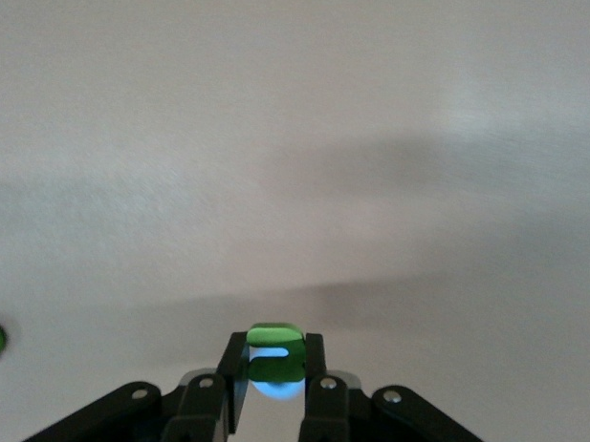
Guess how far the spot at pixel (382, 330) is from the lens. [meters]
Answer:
0.21
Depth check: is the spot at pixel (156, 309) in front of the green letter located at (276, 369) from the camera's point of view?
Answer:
no
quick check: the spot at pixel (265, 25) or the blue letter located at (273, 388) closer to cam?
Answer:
blue letter located at (273, 388)
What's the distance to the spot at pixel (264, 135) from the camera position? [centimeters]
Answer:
20
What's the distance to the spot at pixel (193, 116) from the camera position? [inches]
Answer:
8
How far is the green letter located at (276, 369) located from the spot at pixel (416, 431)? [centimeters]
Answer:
6
